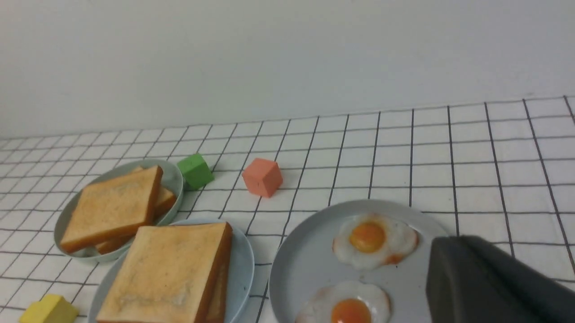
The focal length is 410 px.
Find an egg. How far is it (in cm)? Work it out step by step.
Pixel: (376, 240)
Edge pixels: (332, 248), (417, 233)
Span in the image = √((417 − 332)² + (248 − 233)²) = 86 px
Physical span ≈ 9.0 cm
Depth = focal length × physical span ÷ span in the image = 410 × 9.0 ÷ 86 = 42.9 cm
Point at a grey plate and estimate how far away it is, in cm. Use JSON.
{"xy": [308, 269], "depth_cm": 43.4}
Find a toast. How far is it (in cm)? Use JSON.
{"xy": [117, 202], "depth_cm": 55.6}
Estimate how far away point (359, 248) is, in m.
0.429
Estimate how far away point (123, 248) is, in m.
0.506
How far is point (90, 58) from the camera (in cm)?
67.9
